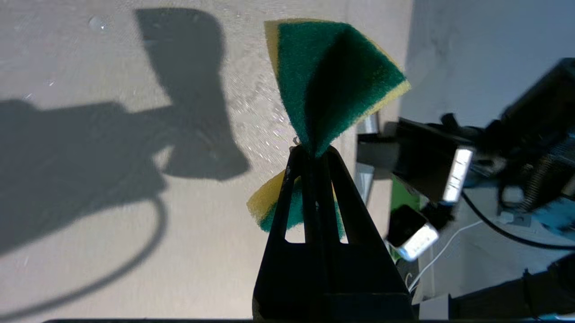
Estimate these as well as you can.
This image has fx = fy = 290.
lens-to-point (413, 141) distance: 10 inches
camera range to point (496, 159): 10 inches
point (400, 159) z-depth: 10 inches
